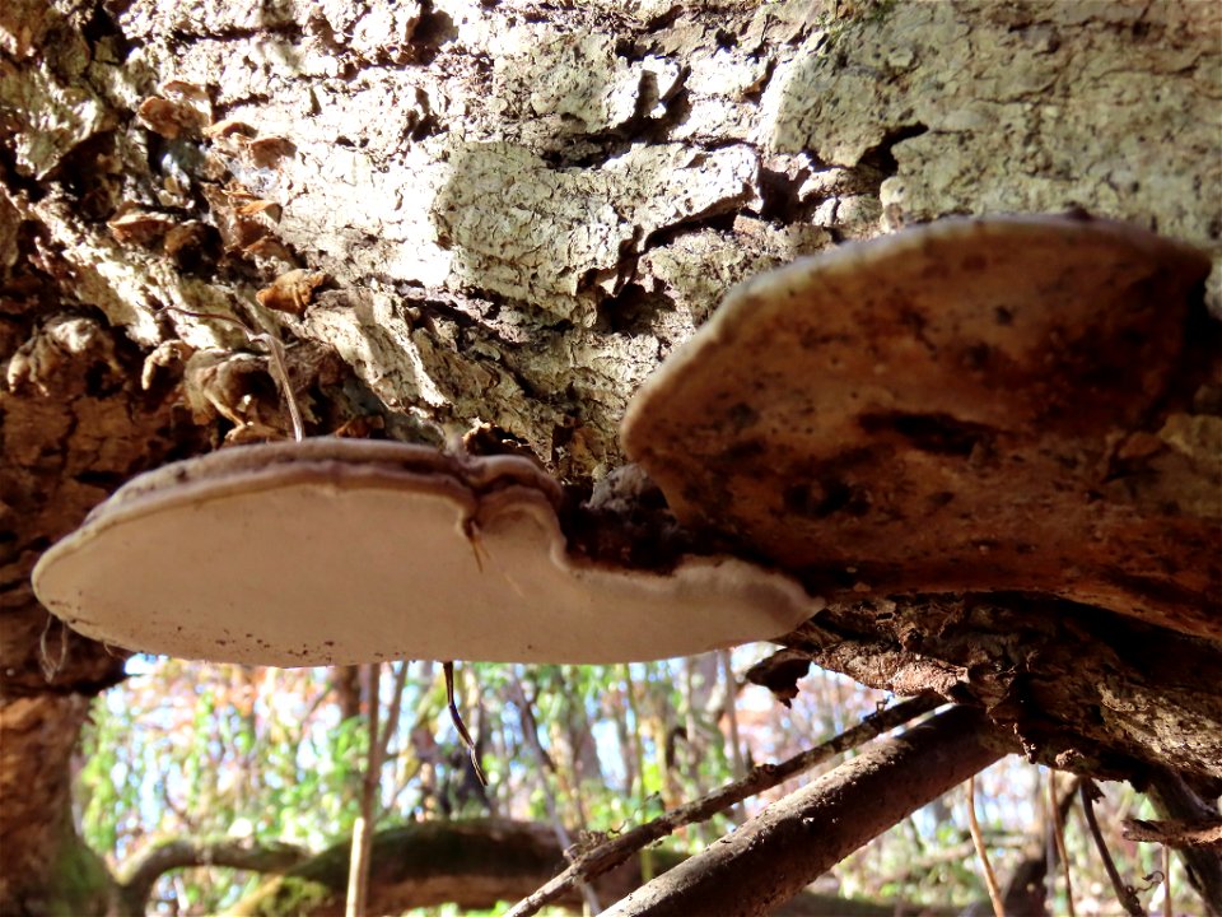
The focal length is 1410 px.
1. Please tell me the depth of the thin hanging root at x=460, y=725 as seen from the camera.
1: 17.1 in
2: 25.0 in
1
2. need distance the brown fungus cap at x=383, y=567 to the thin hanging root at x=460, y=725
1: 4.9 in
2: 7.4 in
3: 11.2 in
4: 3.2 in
1
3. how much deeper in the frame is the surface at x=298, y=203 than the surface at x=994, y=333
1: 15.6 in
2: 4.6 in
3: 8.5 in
3
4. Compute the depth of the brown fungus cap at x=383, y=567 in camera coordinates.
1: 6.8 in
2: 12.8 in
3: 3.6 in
2
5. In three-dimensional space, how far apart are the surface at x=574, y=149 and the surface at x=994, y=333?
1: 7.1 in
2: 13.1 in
1
